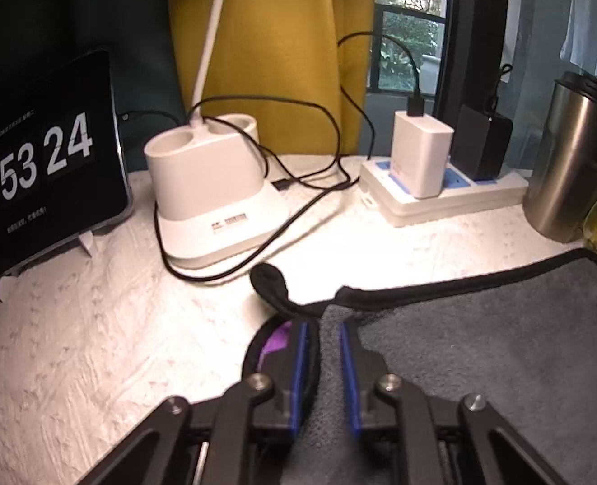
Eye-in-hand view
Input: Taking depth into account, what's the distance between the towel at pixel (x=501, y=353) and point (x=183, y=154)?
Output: 23.7 cm
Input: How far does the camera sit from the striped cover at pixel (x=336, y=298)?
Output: This image doesn't seem to have a striped cover in it.
